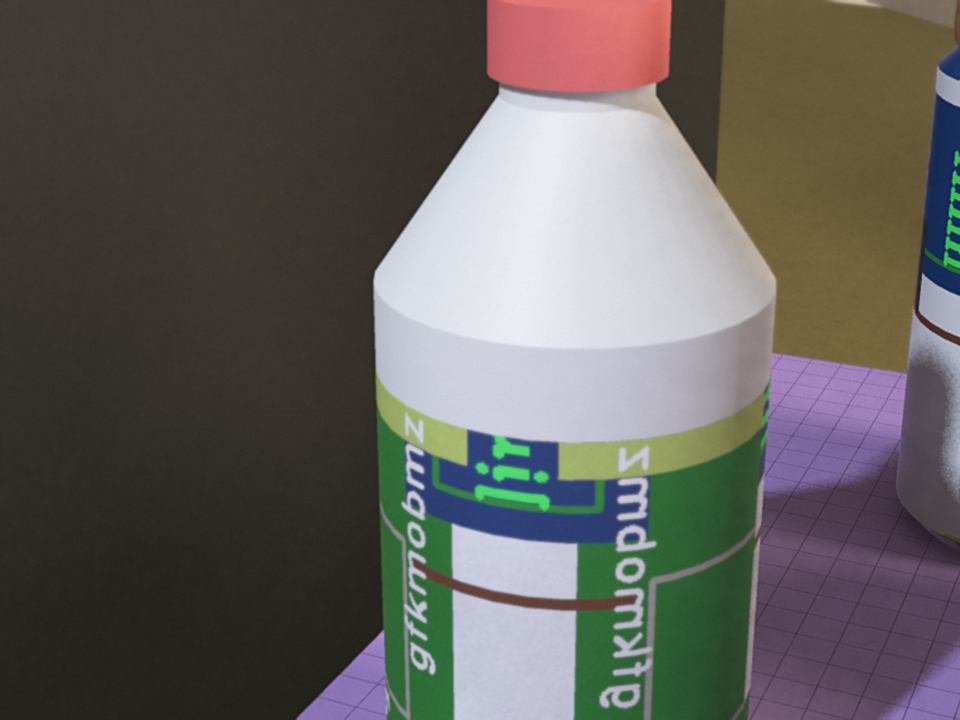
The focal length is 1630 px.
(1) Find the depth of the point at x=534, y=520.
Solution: 0.264 m
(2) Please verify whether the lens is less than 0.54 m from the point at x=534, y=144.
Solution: yes
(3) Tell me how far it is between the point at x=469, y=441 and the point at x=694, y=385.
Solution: 0.037 m
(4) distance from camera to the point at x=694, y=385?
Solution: 0.260 m
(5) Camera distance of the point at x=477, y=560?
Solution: 0.271 m
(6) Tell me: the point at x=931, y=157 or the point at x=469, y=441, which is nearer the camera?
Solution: the point at x=469, y=441
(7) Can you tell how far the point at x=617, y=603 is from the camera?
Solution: 0.270 m
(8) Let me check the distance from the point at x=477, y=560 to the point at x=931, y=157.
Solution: 0.193 m
